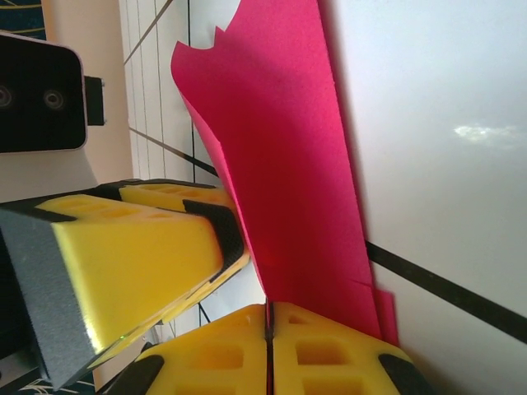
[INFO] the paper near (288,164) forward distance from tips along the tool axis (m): 0.020
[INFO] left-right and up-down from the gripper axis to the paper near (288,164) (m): right: 0.005, up: 0.040
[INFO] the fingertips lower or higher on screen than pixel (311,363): higher
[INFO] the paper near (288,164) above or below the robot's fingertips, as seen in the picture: above
